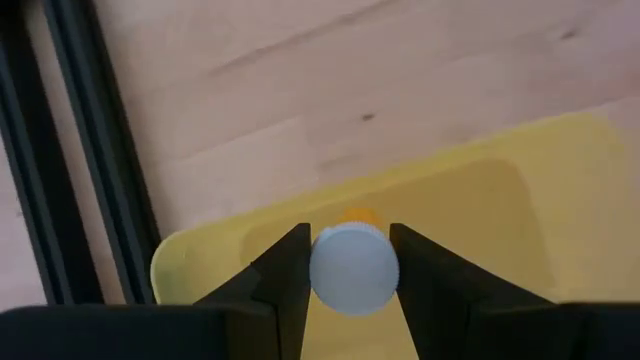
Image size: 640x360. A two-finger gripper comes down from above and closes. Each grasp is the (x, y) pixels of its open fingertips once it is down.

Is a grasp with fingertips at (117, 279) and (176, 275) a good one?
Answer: No

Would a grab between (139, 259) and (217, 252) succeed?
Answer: Yes

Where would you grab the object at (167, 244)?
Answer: [[149, 266], [212, 265]]

